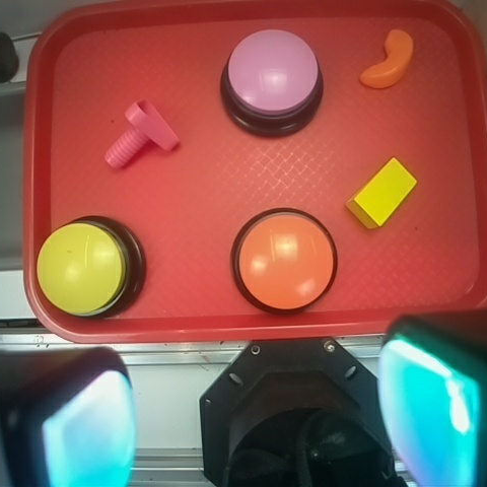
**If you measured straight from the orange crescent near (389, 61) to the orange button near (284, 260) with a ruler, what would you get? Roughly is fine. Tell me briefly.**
roughly 0.20 meters

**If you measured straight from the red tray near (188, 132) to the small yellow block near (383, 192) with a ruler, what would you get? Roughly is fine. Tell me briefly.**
roughly 0.17 meters

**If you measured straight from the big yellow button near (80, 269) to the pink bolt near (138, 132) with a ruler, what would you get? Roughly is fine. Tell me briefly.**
roughly 0.12 meters

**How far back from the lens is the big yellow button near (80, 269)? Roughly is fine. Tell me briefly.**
I'd estimate 0.25 meters.

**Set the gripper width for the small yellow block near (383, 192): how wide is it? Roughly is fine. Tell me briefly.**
Best guess: 0.03 meters.

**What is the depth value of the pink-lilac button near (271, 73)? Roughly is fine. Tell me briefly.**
About 0.26 meters from the camera.

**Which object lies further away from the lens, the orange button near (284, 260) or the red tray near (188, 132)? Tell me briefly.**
It would be the red tray.

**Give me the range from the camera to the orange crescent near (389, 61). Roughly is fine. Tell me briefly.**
0.28 meters.

